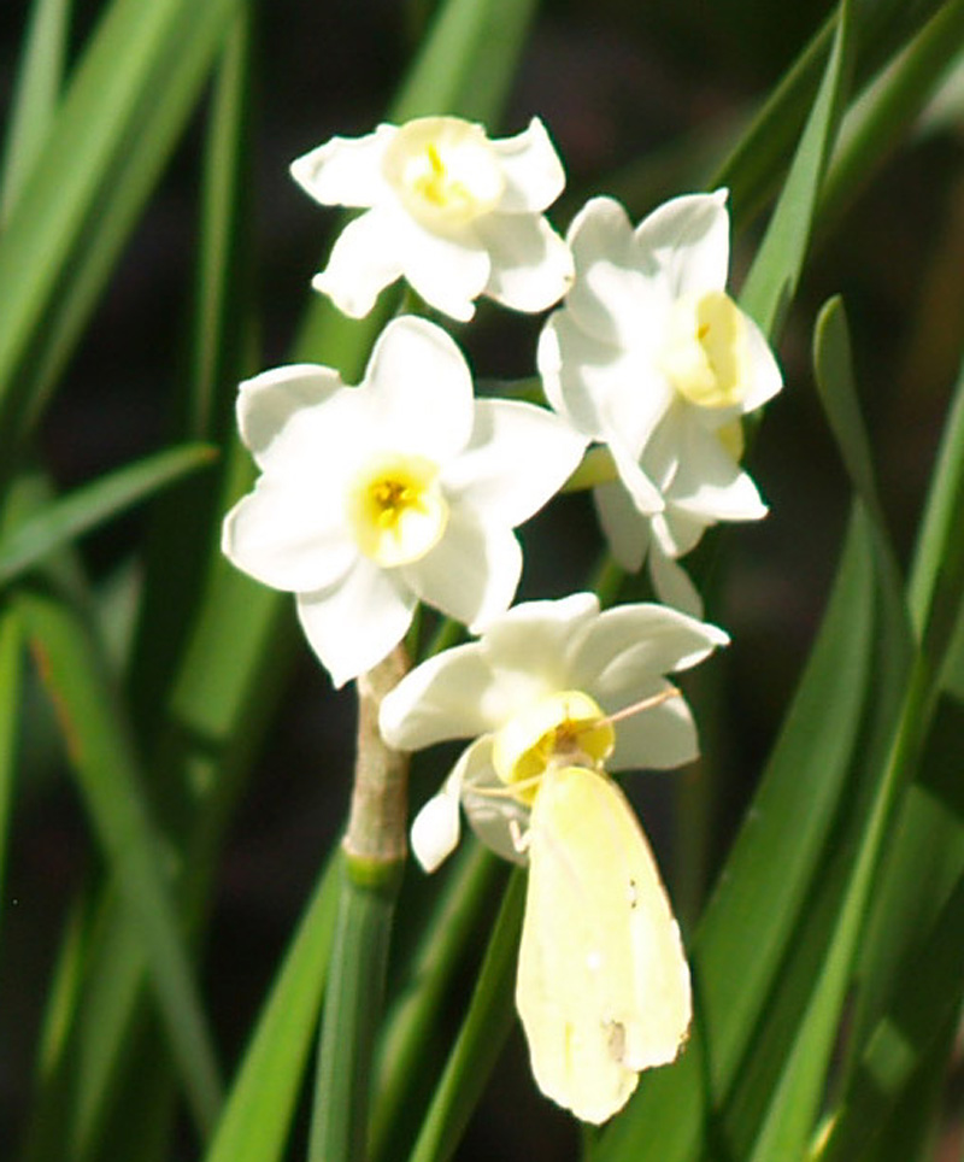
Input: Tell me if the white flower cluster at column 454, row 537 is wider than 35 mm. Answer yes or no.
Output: Yes.
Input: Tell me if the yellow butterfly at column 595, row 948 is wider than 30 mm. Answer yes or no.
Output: No.
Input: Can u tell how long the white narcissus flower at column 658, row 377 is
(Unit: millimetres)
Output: 35 mm.
